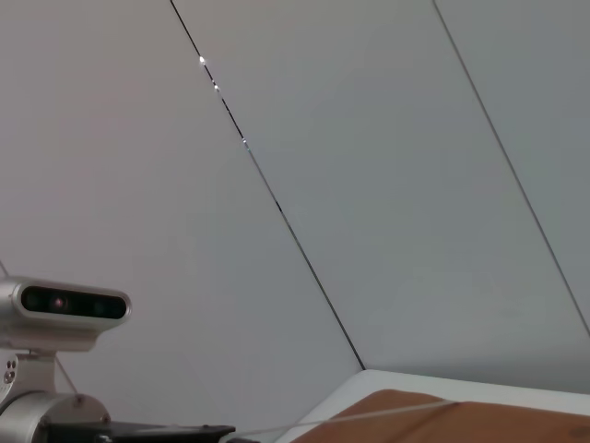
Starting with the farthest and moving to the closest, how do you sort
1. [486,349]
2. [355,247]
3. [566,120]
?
[355,247] > [486,349] > [566,120]

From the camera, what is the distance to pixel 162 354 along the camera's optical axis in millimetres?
861

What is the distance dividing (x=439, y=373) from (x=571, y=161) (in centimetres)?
41.9

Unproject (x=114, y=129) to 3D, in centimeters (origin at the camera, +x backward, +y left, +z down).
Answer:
(-87.7, 29.1, -14.5)

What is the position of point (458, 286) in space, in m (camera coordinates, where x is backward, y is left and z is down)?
(-0.752, -0.211, 0.086)

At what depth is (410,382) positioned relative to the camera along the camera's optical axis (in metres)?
0.88

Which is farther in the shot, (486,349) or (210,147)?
(210,147)

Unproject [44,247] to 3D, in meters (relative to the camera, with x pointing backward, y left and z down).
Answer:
(-0.807, 0.367, 0.036)

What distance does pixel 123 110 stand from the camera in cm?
88.6

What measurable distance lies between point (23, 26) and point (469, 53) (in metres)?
0.65

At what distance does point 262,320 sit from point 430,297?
0.29 m

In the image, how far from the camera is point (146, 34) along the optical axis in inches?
35.86

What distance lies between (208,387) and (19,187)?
1.345 feet

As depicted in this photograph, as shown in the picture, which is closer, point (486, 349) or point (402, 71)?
point (402, 71)

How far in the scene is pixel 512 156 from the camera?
61.4cm

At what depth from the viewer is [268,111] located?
89.1 cm

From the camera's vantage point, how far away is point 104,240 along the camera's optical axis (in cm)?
84.7

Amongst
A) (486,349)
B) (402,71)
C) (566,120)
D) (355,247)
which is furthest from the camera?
(355,247)

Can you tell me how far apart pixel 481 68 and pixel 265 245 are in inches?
19.32

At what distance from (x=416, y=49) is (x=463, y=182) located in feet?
0.54

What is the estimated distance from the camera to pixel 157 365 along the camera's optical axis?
2.805 feet

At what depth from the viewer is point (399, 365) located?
36.61 inches
